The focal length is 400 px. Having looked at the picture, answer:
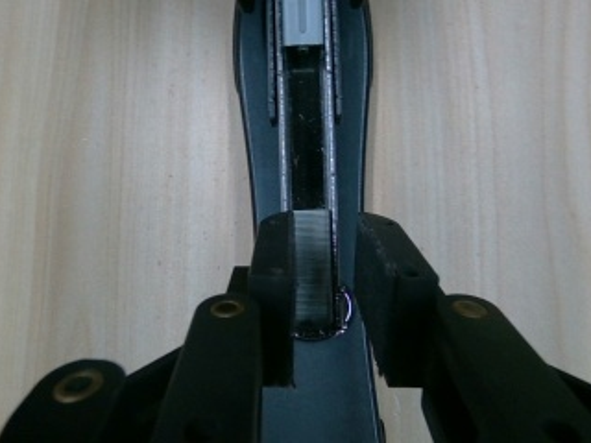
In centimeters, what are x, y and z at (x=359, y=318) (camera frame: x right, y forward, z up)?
(2.2, 14.1, -3.4)

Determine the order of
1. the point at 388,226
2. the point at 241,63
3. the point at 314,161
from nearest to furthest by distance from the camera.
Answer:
1. the point at 388,226
2. the point at 314,161
3. the point at 241,63

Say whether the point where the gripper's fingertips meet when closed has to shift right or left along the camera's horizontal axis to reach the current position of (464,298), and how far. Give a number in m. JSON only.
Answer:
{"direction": "right", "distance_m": 0.023}

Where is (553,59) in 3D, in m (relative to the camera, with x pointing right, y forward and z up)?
(0.103, 0.161, 0.065)

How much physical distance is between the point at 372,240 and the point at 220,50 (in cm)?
11.7

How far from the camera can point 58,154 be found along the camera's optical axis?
0.16 m

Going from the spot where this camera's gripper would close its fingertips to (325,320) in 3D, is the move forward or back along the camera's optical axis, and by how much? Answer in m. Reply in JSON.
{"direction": "forward", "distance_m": 0.021}

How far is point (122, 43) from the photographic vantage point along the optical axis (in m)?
0.17

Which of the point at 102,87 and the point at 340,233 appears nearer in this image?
the point at 340,233

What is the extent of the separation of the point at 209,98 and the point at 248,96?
23 mm

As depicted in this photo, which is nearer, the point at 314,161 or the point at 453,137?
the point at 314,161

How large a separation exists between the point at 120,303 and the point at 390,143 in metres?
0.12

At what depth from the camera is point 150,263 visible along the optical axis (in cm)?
16.0

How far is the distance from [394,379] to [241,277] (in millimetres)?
37

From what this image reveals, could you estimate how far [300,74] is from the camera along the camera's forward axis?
0.13 meters

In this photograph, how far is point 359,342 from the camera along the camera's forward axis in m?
0.14

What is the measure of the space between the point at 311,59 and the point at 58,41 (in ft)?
0.38

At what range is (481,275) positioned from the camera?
0.16 metres

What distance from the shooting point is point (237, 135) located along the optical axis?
0.16 metres

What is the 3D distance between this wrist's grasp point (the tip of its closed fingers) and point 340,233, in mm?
27

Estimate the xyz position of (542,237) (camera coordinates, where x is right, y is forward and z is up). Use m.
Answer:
(0.096, 0.156, -0.006)

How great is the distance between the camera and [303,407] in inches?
5.50

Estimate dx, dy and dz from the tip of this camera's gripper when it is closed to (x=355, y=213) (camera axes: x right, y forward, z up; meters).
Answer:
(0.014, 0.031, 0.009)

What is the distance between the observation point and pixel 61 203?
163 millimetres

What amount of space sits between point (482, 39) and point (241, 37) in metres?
0.10

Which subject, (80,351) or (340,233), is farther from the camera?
(80,351)

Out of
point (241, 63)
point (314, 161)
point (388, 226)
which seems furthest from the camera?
point (241, 63)
